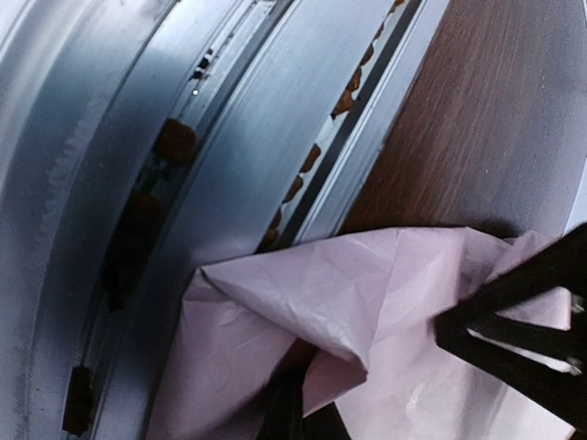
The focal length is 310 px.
Order point [502, 337] and point [278, 306] by distance to the camera: which is closest?
A: point [278, 306] B: point [502, 337]

A

What depth would a depth sensor at the camera report for the counter @ [494, 110]?
A: 6.2 centimetres B: 3.4 centimetres C: 11.4 centimetres

C

I'd like to know which is nearer the camera: point [559, 170] or point [320, 158].
A: point [320, 158] B: point [559, 170]

A

Could you work out the distance between point [278, 306] and point [327, 213]?

2.6 centimetres

Estimate the true distance between point [559, 170] and the counter @ [494, 110].
A: 65.4 centimetres B: 40.5 centimetres C: 25.1 centimetres

C

Is point [548, 248] further away from the camera than point [476, 291]?
A: No B: Yes

A

please estimate depth for point [327, 213]
A: 13.4 centimetres B: 7.6 centimetres

B

